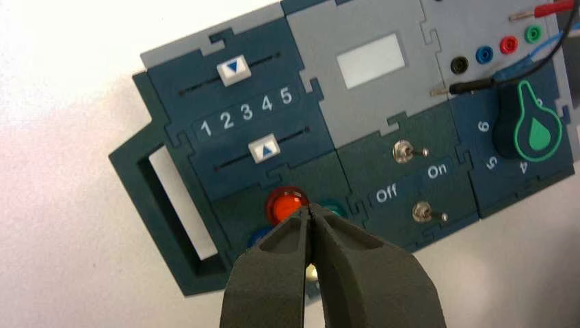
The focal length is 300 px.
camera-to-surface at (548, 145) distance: 0.227 m.
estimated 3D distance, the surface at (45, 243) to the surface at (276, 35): 0.282 m.
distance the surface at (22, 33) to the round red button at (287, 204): 0.261 m.
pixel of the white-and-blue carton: Not visible.
